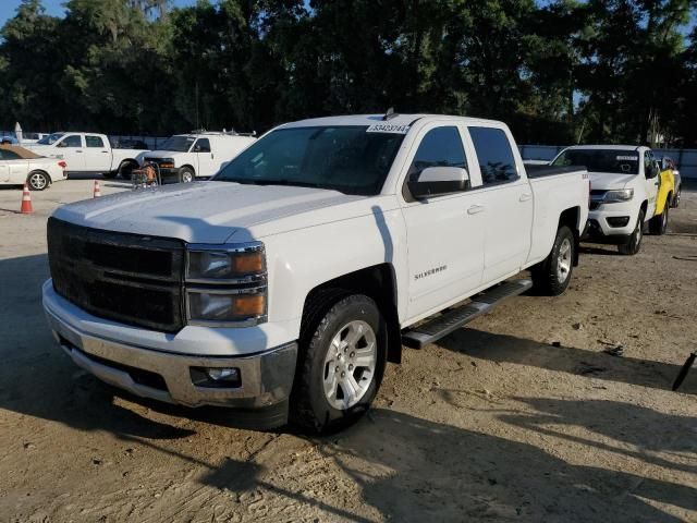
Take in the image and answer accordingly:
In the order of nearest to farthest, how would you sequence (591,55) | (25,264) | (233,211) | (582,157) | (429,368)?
(233,211)
(429,368)
(25,264)
(582,157)
(591,55)

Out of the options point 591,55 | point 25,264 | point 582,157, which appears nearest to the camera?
point 25,264

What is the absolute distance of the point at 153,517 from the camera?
2.98 meters

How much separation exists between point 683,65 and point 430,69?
12.9 m

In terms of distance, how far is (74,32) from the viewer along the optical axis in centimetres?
6197

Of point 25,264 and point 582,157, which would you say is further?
point 582,157

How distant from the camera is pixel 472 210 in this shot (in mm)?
4762

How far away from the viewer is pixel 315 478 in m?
3.30

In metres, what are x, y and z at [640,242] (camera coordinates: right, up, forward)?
(4.85, 0.32, 10.30)

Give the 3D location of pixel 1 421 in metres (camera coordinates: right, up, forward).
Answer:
(-2.18, -1.00, 3.90)

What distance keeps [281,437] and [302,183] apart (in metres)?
1.74

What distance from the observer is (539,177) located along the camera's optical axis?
620 centimetres

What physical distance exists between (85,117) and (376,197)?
6996cm

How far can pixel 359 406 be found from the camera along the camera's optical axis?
151 inches

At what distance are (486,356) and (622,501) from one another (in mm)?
2068

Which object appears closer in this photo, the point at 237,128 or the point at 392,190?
the point at 392,190

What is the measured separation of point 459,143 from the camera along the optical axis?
16.4 ft

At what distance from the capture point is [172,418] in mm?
3982

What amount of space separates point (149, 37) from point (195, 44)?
16639 mm

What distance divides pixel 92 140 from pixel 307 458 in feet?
75.2

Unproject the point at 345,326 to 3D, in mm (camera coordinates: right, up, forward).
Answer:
(-16, -373, 3578)

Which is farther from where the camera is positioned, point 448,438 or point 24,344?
point 24,344

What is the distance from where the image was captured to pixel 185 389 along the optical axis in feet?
10.4
